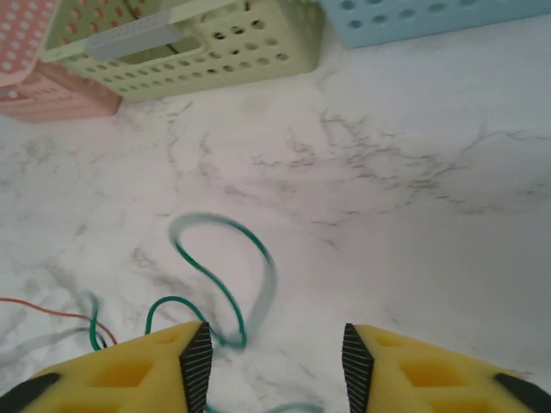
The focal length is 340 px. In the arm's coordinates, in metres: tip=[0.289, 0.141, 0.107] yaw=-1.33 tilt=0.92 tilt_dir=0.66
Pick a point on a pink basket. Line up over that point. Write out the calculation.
Pink basket: pixel (39, 92)
Where the gripper would land: (366, 338)
Offset right in the image ~ -0.267 m
Offset up in the image ~ 0.212 m
Image right, in the arm's axes = (cos(yaw), sin(yaw)) = (cos(-1.33), sin(-1.33)) = (0.238, -0.971)
Image up, in the arm's axes = (-sin(yaw), cos(yaw)) = (0.971, 0.238)
Move = offset right * image right + offset up * image up = -0.267 * (0.238, -0.971) + 0.212 * (0.971, 0.238) = (0.142, 0.310) m
New position = tip + move = (0.289, 0.141) + (0.142, 0.310) = (0.431, 0.451) m
Distance to move = sqrt(0.142**2 + 0.310**2) = 0.341 m
Lined up before moving (within 0.02 m)? 0.341 >= 0.02, so no
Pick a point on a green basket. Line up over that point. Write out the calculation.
Green basket: pixel (146, 30)
Where the gripper would land: (366, 338)
Offset right in the image ~ -0.090 m
Offset up in the image ~ 0.168 m
Image right, in the arm's axes = (cos(yaw), sin(yaw)) = (cos(-1.33), sin(-1.33)) = (0.238, -0.971)
Image up, in the arm's axes = (-sin(yaw), cos(yaw)) = (0.971, 0.238)
Move = offset right * image right + offset up * image up = -0.090 * (0.238, -0.971) + 0.168 * (0.971, 0.238) = (0.142, 0.127) m
New position = tip + move = (0.289, 0.141) + (0.142, 0.127) = (0.431, 0.268) m
Distance to move = sqrt(0.142**2 + 0.127**2) = 0.191 m
Lined up before moving (within 0.02 m)? 0.191 >= 0.02, so no
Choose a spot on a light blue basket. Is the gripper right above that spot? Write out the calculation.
Light blue basket: pixel (362, 21)
Where the gripper would land: (366, 338)
Offset right in the image ~ 0.023 m
Offset up in the image ~ 0.173 m
Image right, in the arm's axes = (cos(yaw), sin(yaw)) = (cos(-1.33), sin(-1.33)) = (0.238, -0.971)
Image up, in the arm's axes = (-sin(yaw), cos(yaw)) = (0.971, 0.238)
Move = offset right * image right + offset up * image up = 0.023 * (0.238, -0.971) + 0.173 * (0.971, 0.238) = (0.173, 0.019) m
New position = tip + move = (0.289, 0.141) + (0.173, 0.019) = (0.462, 0.160) m
Distance to move = sqrt(0.173**2 + 0.019**2) = 0.174 m
Lined up (within 0.02 m)? 0.174 >= 0.02, so no
